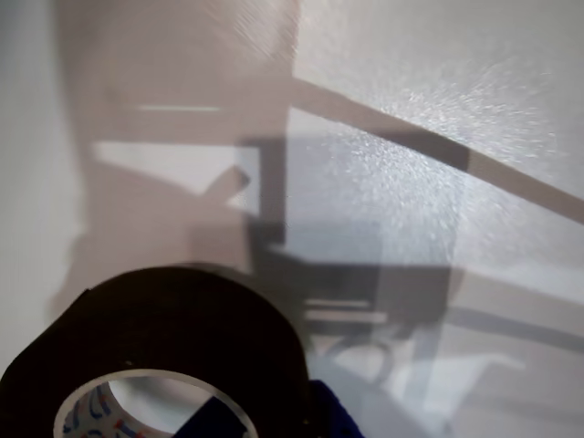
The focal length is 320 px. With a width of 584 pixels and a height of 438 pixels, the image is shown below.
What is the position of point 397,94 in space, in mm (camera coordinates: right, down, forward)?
(28, -34, 85)

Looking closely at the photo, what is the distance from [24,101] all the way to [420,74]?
0.119 meters

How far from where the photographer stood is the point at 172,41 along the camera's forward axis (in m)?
0.088

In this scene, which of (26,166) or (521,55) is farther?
(26,166)

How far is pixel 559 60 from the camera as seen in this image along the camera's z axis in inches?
2.97

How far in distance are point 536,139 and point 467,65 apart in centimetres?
2.7

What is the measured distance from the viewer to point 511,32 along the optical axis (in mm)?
75

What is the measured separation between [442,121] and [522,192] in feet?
0.103

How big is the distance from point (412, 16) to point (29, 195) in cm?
13.3

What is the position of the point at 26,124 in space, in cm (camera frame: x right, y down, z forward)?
(-8.5, -3.2, 10.2)

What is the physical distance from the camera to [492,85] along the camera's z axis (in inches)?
3.17

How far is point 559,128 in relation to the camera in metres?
0.082

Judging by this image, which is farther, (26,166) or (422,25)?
(26,166)

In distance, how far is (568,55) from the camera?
75mm

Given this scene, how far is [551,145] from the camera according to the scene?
84 millimetres

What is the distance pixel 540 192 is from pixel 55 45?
14.7 centimetres

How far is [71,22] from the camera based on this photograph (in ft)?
0.295

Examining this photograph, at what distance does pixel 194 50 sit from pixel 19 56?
0.056 meters

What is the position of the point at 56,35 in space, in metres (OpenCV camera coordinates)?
(-0.069, -0.056, 0.092)

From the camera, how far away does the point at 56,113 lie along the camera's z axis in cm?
9.9
